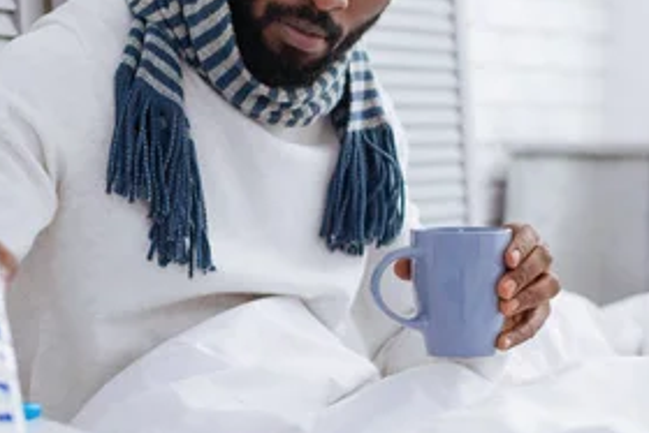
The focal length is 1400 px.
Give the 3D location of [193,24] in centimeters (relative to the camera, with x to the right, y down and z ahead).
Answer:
(-12, -18, 131)

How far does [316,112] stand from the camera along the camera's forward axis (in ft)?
4.61

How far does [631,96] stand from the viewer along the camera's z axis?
12.0 feet

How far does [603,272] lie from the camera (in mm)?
2950

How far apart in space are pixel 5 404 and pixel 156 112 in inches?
19.9

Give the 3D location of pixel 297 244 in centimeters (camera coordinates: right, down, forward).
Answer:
(-3, 3, 140)

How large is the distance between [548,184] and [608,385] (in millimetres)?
1695

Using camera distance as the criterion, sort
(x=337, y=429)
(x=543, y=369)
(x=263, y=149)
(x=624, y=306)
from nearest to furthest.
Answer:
(x=337, y=429) → (x=263, y=149) → (x=543, y=369) → (x=624, y=306)

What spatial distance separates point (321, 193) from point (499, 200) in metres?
1.67

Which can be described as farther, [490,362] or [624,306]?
[624,306]

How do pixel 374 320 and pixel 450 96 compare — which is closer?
pixel 374 320

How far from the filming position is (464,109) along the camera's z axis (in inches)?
102

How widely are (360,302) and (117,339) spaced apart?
1.16 ft

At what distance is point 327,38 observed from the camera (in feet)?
4.32

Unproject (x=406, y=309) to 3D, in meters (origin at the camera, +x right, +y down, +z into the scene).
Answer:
(0.09, 0.10, 1.51)

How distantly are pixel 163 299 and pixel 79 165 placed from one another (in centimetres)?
14

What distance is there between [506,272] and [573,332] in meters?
0.66

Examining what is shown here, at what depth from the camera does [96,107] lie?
4.09 feet

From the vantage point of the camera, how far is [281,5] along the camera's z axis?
1301mm

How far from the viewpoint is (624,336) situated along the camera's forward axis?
2185 millimetres

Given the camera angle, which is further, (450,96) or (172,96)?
(450,96)

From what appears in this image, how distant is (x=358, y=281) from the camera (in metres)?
1.46

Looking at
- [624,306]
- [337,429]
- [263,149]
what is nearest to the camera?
[337,429]
